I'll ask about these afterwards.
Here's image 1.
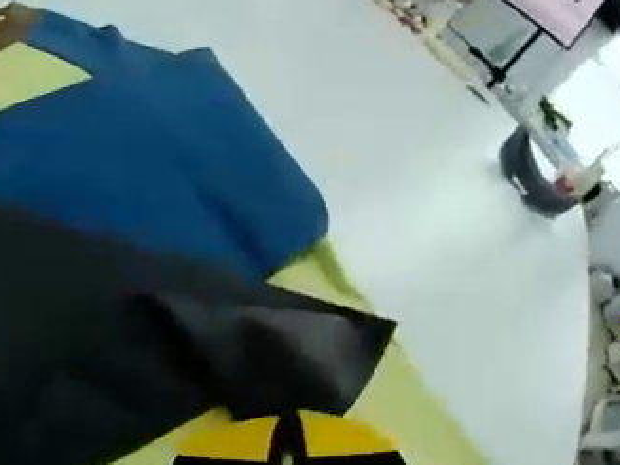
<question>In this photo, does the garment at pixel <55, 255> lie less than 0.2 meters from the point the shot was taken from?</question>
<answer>Yep</answer>
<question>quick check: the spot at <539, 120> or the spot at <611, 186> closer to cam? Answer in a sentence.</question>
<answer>Weighing the spot at <539, 120> against the spot at <611, 186> for camera distance, the nearer is the spot at <539, 120>.</answer>
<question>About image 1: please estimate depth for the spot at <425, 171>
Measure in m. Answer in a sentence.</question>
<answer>In camera coordinates, the spot at <425, 171> has a depth of 0.358 meters.</answer>
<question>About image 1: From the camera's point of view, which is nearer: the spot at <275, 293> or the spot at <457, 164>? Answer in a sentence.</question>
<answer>Weighing the spot at <275, 293> against the spot at <457, 164> for camera distance, the nearer is the spot at <275, 293>.</answer>
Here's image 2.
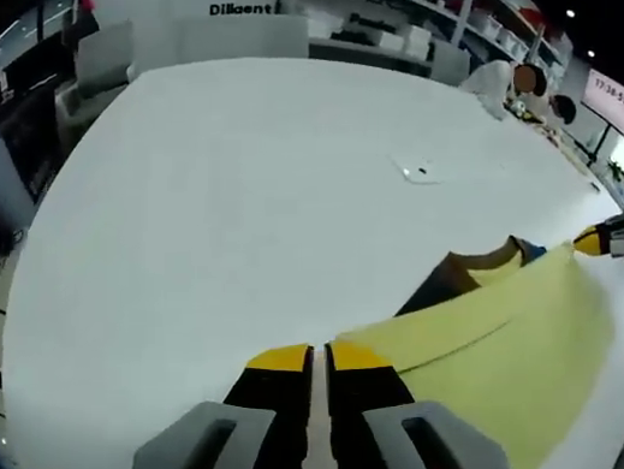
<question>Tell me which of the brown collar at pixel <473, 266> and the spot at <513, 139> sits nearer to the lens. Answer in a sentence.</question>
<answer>Between the brown collar at pixel <473, 266> and the spot at <513, 139>, the one closer to the camera is the brown collar at pixel <473, 266>.</answer>
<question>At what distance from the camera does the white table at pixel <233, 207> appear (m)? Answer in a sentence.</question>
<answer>The white table at pixel <233, 207> sits 0.207 meters from the camera.</answer>
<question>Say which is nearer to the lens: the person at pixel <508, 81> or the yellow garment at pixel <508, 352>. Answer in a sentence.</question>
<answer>Of the person at pixel <508, 81> and the yellow garment at pixel <508, 352>, nearest the camera position is the yellow garment.</answer>
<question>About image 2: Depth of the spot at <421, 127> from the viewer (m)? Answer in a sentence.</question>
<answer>The picture puts the spot at <421, 127> at a depth of 0.389 meters.</answer>
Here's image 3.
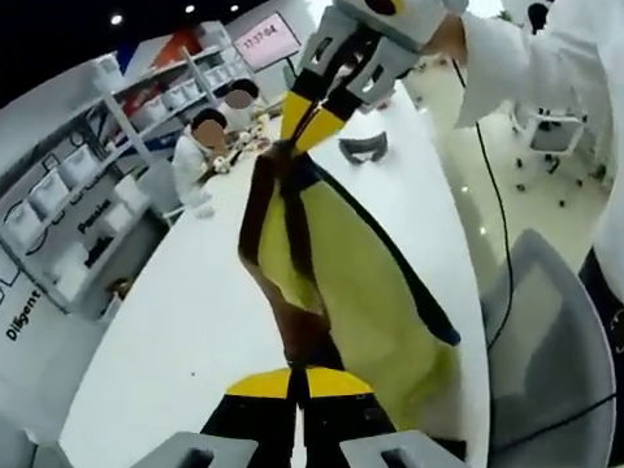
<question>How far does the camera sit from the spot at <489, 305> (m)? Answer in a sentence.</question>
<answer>The estimated depth of the spot at <489, 305> from the camera is 0.387 meters.</answer>
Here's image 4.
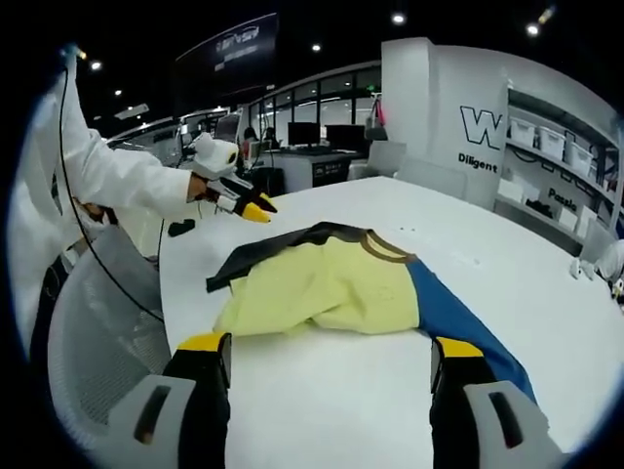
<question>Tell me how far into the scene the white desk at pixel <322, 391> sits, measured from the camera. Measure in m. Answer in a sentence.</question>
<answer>Seen from the camera, the white desk at pixel <322, 391> lies at a depth of 0.188 meters.</answer>
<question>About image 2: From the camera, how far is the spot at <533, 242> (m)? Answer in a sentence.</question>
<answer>In camera coordinates, the spot at <533, 242> has a depth of 0.237 meters.</answer>
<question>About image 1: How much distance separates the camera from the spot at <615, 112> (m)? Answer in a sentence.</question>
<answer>From where the picture was taken, the spot at <615, 112> is about 3.973 meters away.</answer>
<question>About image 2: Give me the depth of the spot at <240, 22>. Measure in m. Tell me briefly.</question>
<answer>The spot at <240, 22> sits 0.559 meters from the camera.</answer>
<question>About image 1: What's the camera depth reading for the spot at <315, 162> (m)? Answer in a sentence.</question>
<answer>Relative to the camera, the spot at <315, 162> sits at a depth of 0.248 meters.</answer>
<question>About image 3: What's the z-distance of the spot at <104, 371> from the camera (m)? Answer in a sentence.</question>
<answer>Looking through the camera, the spot at <104, 371> is about 0.634 meters away.</answer>
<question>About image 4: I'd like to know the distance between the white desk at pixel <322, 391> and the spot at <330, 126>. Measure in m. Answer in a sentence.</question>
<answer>The actual distance between the white desk at pixel <322, 391> and the spot at <330, 126> is close to 4.044 meters.</answer>
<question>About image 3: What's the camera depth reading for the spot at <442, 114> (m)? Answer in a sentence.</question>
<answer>The z-distance from the camera to the spot at <442, 114> is 2.702 meters.</answer>
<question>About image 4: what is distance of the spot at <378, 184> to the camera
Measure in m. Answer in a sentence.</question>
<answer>From the lens, the spot at <378, 184> is about 1.006 meters away.</answer>
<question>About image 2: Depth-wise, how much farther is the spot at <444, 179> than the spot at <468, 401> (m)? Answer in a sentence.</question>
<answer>The front-to-back separation from the spot at <468, 401> back to the spot at <444, 179> is 0.166 meters.</answer>
